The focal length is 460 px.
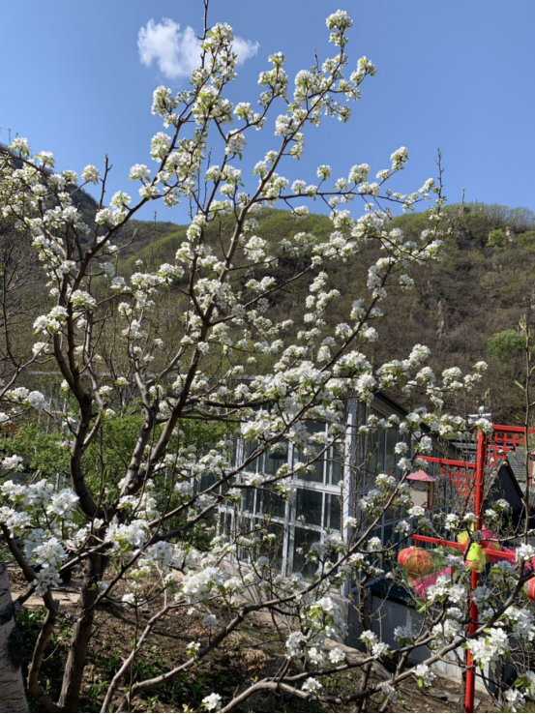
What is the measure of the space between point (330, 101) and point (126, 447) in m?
4.69

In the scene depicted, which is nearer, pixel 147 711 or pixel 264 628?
pixel 147 711

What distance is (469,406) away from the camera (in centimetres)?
1736

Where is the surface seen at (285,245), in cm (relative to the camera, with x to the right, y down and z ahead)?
(13, -81, 330)

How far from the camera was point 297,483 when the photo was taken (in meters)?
7.71

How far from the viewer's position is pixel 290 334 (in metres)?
23.7

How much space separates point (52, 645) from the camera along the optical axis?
404 cm

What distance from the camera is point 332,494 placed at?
24.3ft

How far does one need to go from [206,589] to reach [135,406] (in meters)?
5.41

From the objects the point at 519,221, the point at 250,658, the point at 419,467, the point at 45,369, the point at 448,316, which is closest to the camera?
the point at 419,467

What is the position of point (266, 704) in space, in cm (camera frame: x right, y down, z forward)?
(-1, 328, 429)

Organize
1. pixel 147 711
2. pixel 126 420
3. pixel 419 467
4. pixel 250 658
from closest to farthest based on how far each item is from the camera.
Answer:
pixel 419 467 < pixel 147 711 < pixel 250 658 < pixel 126 420

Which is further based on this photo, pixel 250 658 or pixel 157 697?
pixel 250 658

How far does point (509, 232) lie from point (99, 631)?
4288 cm

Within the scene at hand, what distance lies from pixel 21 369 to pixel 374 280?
2.28 metres

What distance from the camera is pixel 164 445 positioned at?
2.93 m

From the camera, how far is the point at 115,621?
4906 mm

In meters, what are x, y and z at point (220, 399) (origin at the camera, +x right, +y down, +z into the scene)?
(-0.40, 0.36, 3.88)

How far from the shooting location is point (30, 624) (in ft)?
13.8

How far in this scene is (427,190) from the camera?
3.38 metres

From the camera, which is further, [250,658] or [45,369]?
[45,369]

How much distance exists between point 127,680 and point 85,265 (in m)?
3.47

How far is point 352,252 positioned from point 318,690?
2.72 m
